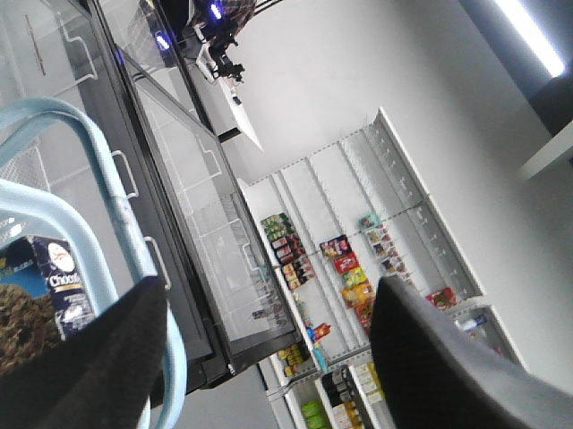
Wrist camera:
Query: How far apart sideways are the gripper tips and the light blue slotted basket seen at 34,206, and in what direction? A rough figure will do.
Result: 17 centimeters to the left
Query: How far does the hand need to go straight ahead to be even with the light blue slotted basket seen at 34,206? A rough figure will do.
Result: ~20 centimeters
